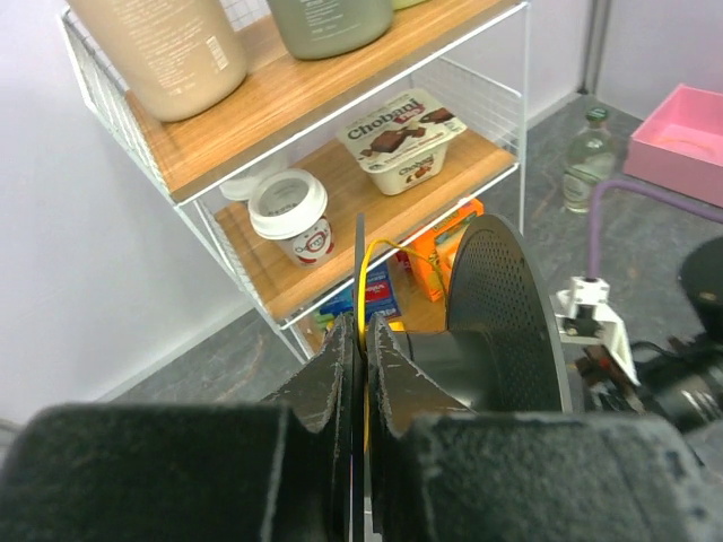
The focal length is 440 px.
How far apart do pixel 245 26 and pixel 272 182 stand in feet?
0.52

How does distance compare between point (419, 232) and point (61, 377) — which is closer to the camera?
point (419, 232)

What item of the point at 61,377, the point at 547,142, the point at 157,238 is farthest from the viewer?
the point at 547,142

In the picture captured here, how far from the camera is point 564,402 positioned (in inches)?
5.60

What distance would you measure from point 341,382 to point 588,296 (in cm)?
26.1

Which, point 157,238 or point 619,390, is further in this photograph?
point 157,238

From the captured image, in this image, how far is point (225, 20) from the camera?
31.9cm

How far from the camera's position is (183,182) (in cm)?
28.2

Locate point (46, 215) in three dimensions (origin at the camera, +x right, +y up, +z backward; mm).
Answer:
(-388, 69, -529)

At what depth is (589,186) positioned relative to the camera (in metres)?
0.64

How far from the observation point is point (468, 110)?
0.48 meters

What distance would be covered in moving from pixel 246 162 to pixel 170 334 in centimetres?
53.7

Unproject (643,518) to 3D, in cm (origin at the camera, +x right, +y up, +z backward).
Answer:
(1.8, -1.6, -2.9)

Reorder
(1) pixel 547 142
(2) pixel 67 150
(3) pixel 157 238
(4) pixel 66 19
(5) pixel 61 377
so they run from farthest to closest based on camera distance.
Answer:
(1) pixel 547 142, (5) pixel 61 377, (3) pixel 157 238, (2) pixel 67 150, (4) pixel 66 19

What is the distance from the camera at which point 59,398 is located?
699mm

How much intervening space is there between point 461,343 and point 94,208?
20.76 inches

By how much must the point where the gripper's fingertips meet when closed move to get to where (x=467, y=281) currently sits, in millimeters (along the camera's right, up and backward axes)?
(55, 14, -90)

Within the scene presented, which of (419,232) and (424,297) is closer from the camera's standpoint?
(419,232)

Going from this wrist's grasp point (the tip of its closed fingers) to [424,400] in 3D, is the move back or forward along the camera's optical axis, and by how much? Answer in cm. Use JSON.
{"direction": "back", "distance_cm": 6.8}

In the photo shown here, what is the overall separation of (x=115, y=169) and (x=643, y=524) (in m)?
0.62

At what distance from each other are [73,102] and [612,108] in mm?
854

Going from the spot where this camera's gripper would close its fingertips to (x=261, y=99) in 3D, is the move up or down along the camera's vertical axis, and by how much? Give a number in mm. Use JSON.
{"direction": "up", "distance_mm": 145}

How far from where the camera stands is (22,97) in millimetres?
448

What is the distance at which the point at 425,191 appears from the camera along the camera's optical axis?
453 millimetres

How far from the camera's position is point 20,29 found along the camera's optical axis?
16.28 inches

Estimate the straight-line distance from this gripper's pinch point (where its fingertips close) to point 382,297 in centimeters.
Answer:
46.1

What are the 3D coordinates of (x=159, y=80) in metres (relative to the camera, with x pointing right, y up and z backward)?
(-0.145, 0.133, -0.305)
